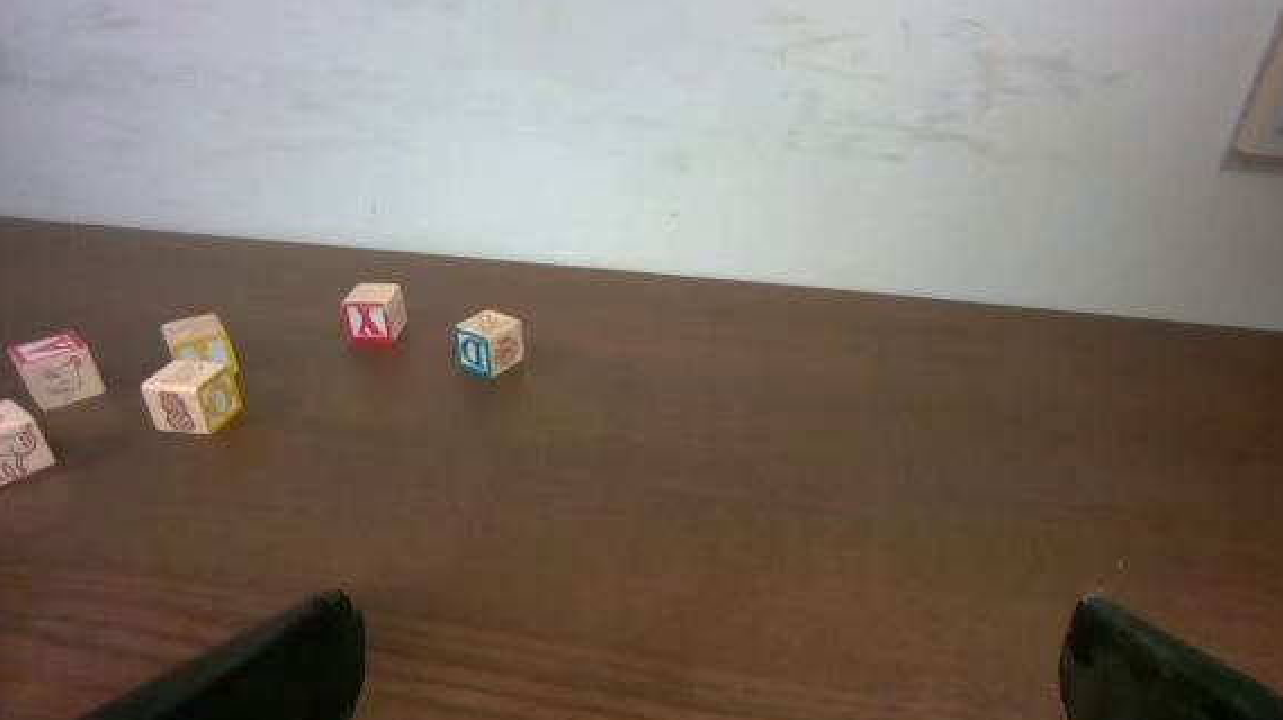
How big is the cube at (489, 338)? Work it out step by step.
Actual size ≈ 4.2 cm
Edges: (489, 311), (489, 376)
Apparent size = 376 − 311 = 65 px
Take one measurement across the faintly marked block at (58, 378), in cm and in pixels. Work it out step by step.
Actual size ≈ 3.9 cm
Edges: (45, 338), (67, 404)
Apparent size = √((67 − 45)² + (404 − 338)²) = 70 px
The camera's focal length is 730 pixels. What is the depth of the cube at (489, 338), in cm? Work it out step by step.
Depth = focal length × actual size ÷ apparent size = 730 × 4.2 ÷ 65 = 47.2 cm
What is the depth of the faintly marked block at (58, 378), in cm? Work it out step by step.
Depth = focal length × actual size ÷ apparent size = 730 × 3.9 ÷ 70 = 40.7 cm
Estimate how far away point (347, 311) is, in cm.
48.8
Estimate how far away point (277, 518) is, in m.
0.347
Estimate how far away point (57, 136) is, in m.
0.624
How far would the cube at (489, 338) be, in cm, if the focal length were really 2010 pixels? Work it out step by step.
Depth = focal length × actual size ÷ apparent size = 2010 × 4.2 ÷ 65 = 129.9 cm
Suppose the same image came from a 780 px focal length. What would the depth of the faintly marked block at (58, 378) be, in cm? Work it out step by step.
Depth = focal length × actual size ÷ apparent size = 780 × 3.9 ÷ 70 = 43.5 cm
